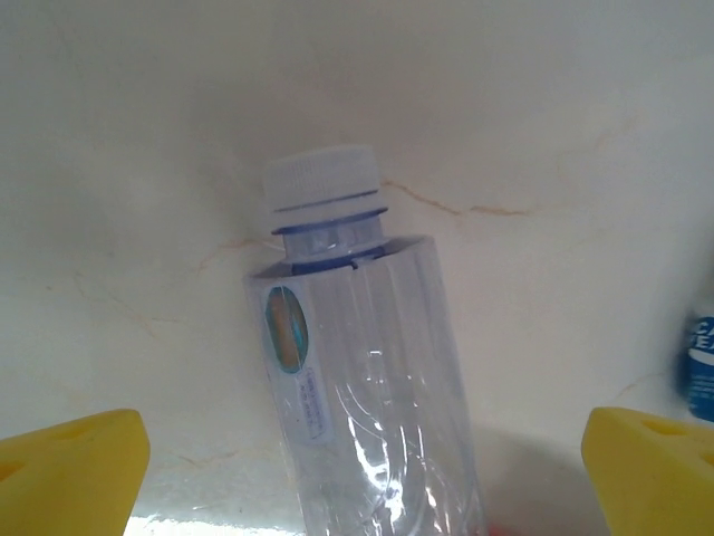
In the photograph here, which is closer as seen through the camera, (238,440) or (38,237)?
(38,237)

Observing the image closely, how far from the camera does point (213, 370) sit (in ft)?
0.47

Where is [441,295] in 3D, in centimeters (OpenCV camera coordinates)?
(3.2, 1.1, 16.9)

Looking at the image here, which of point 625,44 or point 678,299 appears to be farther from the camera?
point 678,299

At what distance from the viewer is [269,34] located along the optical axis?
14.1 cm

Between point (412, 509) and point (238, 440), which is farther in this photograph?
point (412, 509)

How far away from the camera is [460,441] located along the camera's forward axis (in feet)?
0.58

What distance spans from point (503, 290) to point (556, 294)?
2.7 centimetres

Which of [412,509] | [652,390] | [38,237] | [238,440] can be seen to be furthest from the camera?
[652,390]

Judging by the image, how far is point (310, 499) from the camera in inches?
6.20

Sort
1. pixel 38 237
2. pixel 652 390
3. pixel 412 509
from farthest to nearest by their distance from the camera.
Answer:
pixel 652 390 > pixel 412 509 > pixel 38 237

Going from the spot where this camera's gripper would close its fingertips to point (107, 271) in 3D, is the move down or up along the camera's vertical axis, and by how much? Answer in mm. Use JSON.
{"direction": "up", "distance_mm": 33}

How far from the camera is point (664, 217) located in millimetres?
202

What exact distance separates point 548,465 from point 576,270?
3.42 inches

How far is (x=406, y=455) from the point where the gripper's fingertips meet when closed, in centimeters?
8.5

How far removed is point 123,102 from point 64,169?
0.085ft

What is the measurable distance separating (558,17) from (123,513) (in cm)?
21.5

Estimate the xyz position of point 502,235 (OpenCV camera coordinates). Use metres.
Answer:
(0.058, -0.013, 0.175)

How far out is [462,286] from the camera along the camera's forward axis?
172 mm

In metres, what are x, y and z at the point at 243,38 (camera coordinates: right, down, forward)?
(-0.036, -0.073, 0.139)

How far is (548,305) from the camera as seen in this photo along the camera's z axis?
186 millimetres

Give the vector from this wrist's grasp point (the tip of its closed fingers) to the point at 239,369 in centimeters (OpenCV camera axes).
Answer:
(-4.1, -0.1, 5.4)

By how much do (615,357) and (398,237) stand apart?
0.12 metres

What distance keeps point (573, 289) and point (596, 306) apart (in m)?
0.01

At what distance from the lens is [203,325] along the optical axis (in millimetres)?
142

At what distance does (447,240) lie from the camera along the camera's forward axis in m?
0.17

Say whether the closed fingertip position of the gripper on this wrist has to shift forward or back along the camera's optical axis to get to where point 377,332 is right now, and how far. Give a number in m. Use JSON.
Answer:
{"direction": "forward", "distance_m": 0.058}
